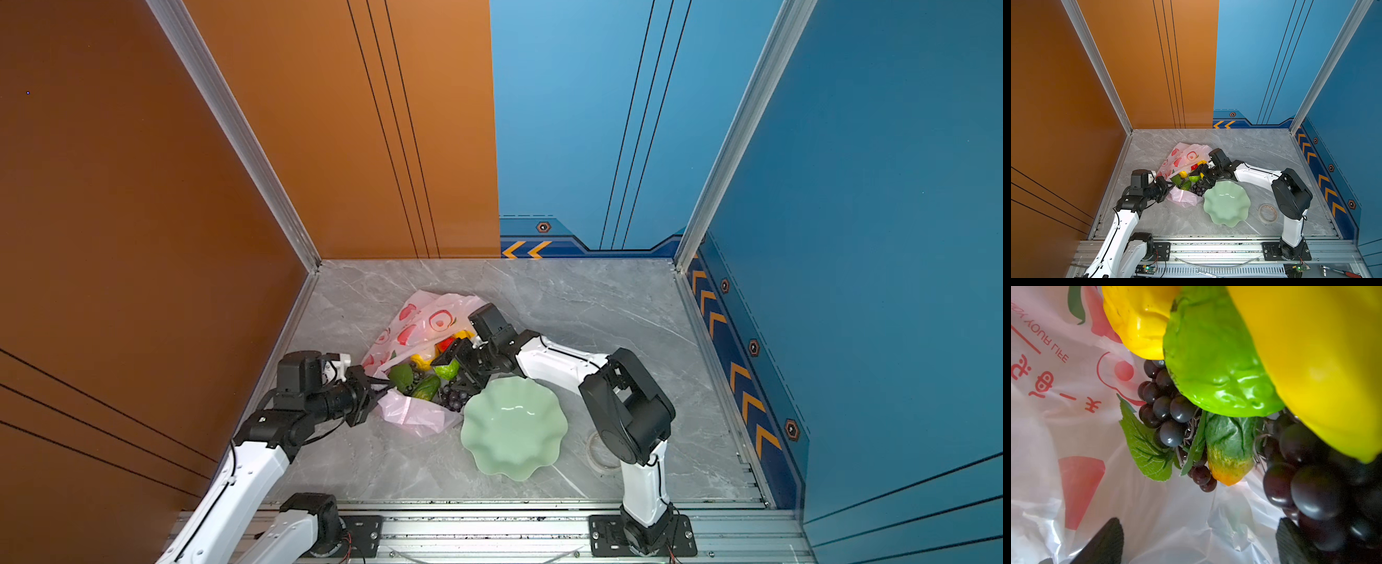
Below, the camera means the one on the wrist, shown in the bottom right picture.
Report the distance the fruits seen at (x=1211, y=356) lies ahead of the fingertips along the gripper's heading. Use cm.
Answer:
1.5 centimeters
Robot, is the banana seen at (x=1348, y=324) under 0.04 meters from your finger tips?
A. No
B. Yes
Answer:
A
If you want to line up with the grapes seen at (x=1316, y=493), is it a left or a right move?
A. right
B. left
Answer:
A
